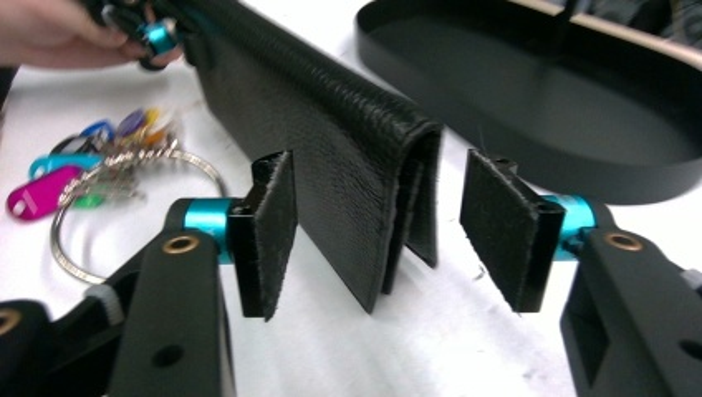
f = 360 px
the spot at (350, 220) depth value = 138 mm
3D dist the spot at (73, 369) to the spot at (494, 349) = 140 mm
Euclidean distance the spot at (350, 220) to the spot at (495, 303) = 79 mm
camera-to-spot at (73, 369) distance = 58 mm
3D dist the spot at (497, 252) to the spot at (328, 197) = 74 mm
